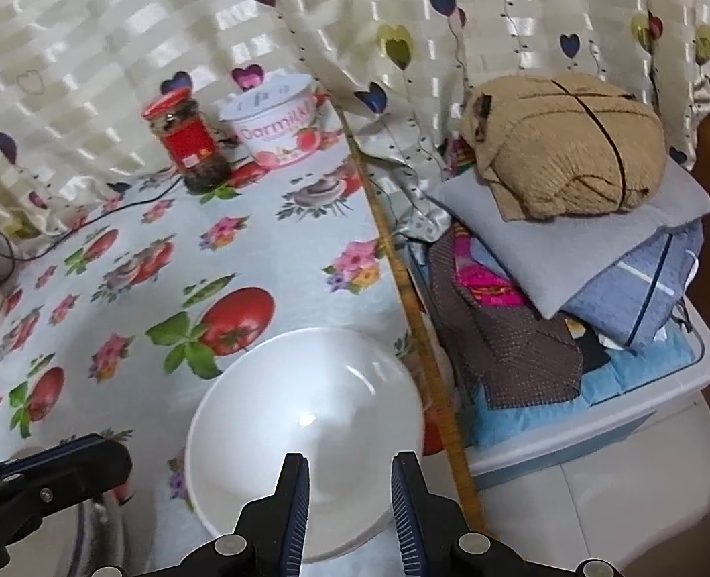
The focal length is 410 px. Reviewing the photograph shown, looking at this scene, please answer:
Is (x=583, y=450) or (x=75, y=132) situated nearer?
(x=75, y=132)

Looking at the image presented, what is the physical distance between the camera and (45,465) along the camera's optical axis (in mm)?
104

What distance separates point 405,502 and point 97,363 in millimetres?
356

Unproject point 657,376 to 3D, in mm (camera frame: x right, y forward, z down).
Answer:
(450, 482, 109)

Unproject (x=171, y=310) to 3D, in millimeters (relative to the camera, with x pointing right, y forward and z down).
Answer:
(-167, 350, 16)

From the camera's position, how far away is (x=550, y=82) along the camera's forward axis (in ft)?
1.648

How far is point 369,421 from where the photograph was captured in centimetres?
17.6

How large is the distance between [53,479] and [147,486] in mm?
154

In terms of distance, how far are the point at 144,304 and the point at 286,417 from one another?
250 millimetres

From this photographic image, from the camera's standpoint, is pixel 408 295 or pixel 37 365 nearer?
pixel 408 295

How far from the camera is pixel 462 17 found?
50.3cm

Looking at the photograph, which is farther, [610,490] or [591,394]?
[610,490]

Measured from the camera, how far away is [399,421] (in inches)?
6.38

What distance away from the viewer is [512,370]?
20.38 inches

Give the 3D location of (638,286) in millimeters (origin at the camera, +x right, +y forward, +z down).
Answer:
(374, 454, -19)

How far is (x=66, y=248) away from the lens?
579 mm

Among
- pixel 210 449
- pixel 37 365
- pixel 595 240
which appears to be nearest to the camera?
pixel 210 449

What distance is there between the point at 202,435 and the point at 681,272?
58.9 centimetres

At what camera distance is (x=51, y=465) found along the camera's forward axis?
0.347 feet

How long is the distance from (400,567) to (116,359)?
0.304 metres

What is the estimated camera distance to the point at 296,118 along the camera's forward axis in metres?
0.436

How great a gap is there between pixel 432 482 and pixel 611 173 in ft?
1.362

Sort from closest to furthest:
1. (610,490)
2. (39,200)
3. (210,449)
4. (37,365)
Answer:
(210,449) < (37,365) < (39,200) < (610,490)
